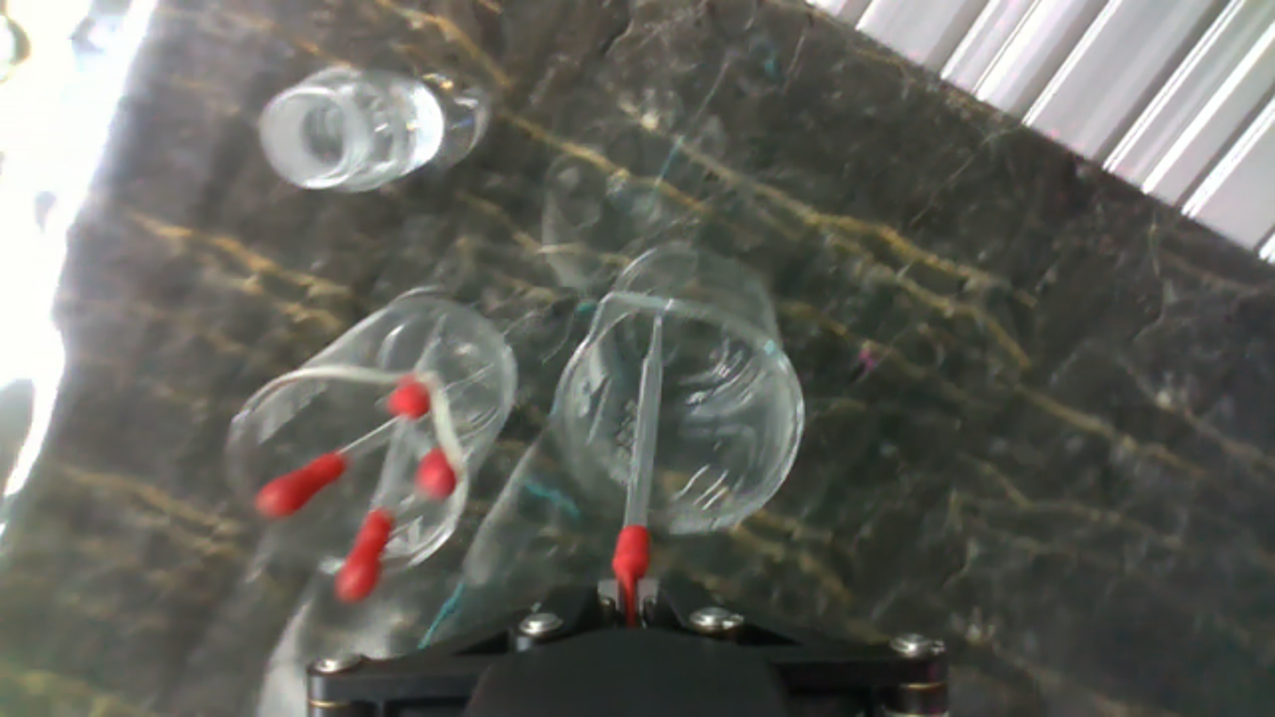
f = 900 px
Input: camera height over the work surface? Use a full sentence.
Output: The lens's height over the work surface is 38.4 cm.
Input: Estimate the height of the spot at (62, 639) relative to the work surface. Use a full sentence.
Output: Relative to the work surface, the height of the spot at (62, 639) is 0.0 cm.
